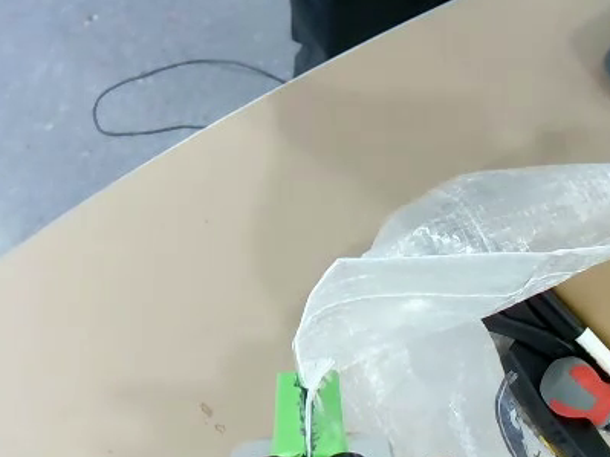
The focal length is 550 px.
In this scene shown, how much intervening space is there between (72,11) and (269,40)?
0.65 meters

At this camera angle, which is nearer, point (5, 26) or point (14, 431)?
point (14, 431)

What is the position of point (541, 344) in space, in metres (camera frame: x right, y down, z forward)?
(0.155, 0.075, 0.333)

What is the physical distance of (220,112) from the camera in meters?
1.40

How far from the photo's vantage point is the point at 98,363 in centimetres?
34.5

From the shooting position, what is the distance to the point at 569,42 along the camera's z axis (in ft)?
1.36

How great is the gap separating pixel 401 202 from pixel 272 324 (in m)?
0.12

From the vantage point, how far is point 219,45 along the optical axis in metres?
1.47

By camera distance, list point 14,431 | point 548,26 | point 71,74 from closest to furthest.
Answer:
point 14,431, point 548,26, point 71,74

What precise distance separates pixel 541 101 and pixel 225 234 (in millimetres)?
260

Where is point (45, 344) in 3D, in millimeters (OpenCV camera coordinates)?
(-182, 77, 349)

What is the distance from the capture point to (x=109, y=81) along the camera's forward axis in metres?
1.46

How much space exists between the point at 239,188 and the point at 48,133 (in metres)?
1.26

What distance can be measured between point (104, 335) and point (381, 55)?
28.7cm

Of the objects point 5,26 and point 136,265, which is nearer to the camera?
point 136,265

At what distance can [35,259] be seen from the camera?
14.50 inches

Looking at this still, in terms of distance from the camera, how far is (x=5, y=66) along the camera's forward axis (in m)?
1.50

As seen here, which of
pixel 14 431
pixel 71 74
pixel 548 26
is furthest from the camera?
pixel 71 74

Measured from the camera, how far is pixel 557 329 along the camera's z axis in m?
0.33

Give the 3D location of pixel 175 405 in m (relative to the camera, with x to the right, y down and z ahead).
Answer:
(-0.085, 0.112, 0.335)

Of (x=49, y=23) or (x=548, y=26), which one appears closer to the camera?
(x=548, y=26)

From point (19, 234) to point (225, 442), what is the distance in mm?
1248

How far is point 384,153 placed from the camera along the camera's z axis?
38.5cm
